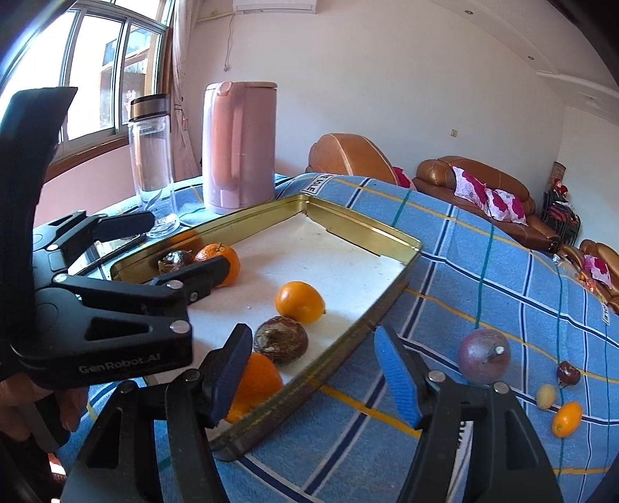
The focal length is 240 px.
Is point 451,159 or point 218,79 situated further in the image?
point 451,159

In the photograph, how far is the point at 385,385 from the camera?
6.27 inches

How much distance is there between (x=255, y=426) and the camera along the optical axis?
10.0cm

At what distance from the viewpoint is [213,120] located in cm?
24.1

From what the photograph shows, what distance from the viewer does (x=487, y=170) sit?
205.2 cm

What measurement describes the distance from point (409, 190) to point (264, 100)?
274 mm

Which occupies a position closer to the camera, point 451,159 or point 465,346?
point 465,346

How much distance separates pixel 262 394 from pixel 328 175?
398mm

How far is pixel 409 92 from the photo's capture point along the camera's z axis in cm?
179.6

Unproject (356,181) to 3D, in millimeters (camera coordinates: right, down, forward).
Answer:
(76, -148, 389)

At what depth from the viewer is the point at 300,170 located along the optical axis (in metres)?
2.289

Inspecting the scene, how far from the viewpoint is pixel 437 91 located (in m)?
1.756

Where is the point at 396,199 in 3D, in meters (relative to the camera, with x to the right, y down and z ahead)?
(0.135, -0.108, 0.353)

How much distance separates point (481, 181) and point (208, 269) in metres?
2.882

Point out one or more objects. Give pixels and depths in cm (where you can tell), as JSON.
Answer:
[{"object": "purple fruit", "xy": [483, 355], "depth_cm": 13.9}, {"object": "pink kettle", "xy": [240, 147], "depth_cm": 30.9}, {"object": "cloth", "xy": [483, 252], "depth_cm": 27.7}, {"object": "window", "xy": [101, 73]}]

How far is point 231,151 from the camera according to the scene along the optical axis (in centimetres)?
27.3

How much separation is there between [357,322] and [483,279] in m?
0.236

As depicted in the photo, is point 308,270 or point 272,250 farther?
point 272,250
